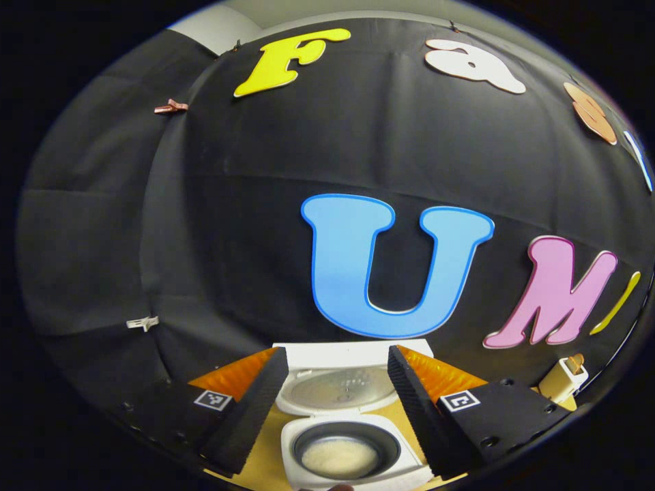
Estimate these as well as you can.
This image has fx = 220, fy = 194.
Compute the depth of the spot at pixel 288,89 in camera coordinates. Report lengths in cm. Answer in a sentence. Answer: The camera's distance to the spot at pixel 288,89 comes out to 34.6 cm.
Compute the depth of the spot at pixel 400,320 in camera coordinates. Report lengths in cm. Answer in a sentence. Answer: The camera's distance to the spot at pixel 400,320 comes out to 39.1 cm.
Compute the depth of the spot at pixel 333,266 in camera coordinates. Report lengths in cm. Answer in a sentence. Answer: The camera's distance to the spot at pixel 333,266 comes out to 41.0 cm.
